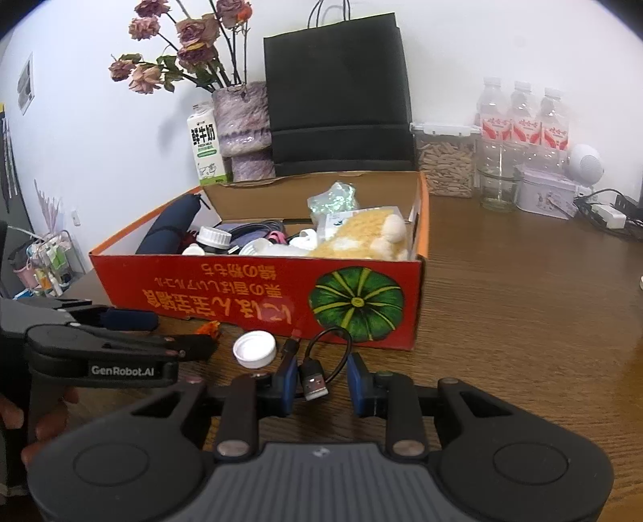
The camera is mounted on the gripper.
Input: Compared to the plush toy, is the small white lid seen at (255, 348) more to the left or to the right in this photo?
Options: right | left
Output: left
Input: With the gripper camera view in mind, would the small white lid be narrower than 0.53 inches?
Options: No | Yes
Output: No
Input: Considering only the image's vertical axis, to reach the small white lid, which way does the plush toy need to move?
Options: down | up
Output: down
